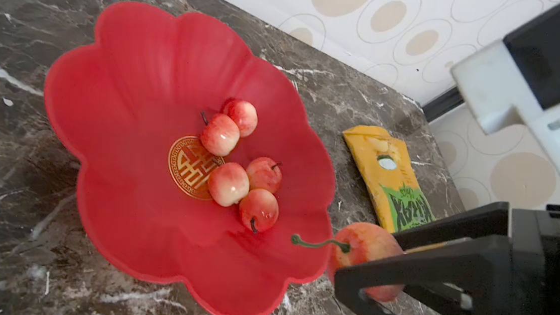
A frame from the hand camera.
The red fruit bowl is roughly 23.3 cm across.
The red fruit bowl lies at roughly 27.7 cm from the camera.
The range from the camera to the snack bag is 49.8 cm.
